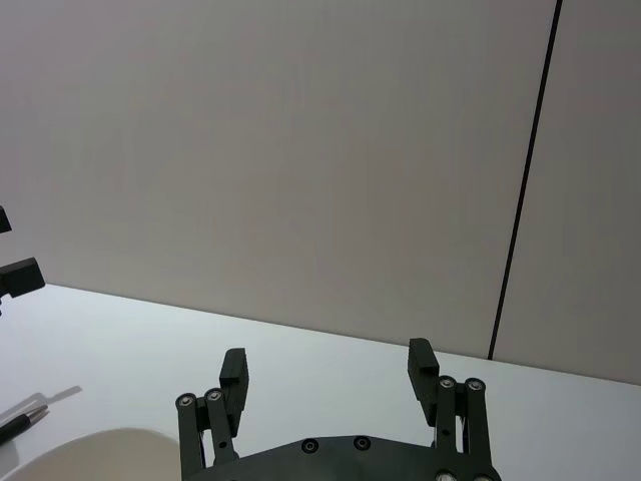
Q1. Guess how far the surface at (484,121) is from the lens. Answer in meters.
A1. about 0.344 meters

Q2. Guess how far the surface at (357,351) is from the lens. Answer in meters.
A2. about 0.430 meters

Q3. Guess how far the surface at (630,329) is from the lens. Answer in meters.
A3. about 0.371 meters

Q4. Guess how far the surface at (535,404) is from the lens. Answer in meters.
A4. about 0.362 meters

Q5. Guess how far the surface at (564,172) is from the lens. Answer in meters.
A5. about 0.341 meters

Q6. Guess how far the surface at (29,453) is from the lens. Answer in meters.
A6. about 0.327 meters

